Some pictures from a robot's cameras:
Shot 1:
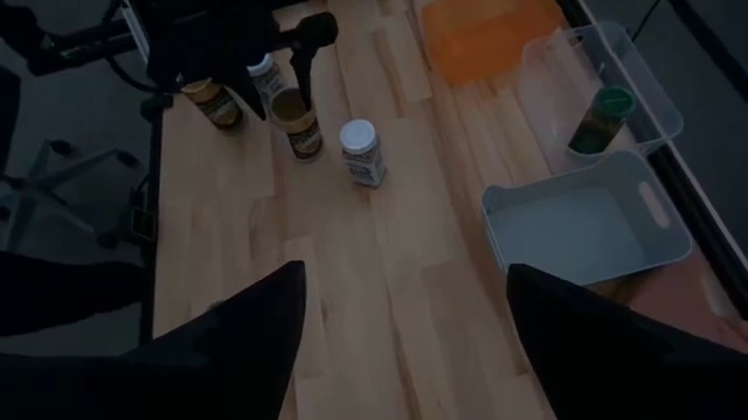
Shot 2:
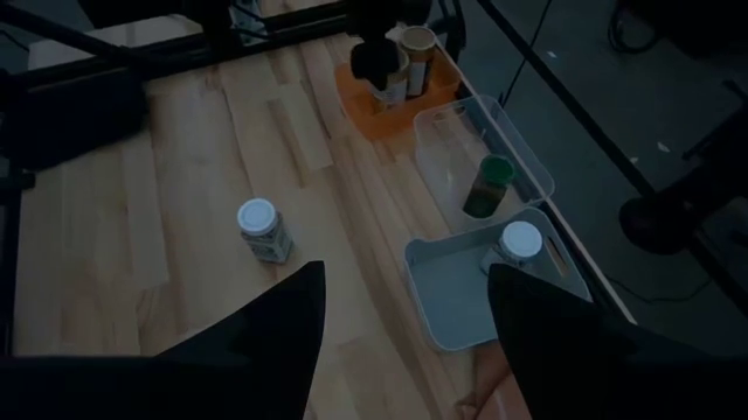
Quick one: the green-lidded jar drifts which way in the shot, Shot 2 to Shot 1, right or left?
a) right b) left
a) right
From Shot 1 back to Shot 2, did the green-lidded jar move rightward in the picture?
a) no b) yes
a) no
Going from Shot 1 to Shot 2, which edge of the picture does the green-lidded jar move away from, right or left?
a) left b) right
b) right
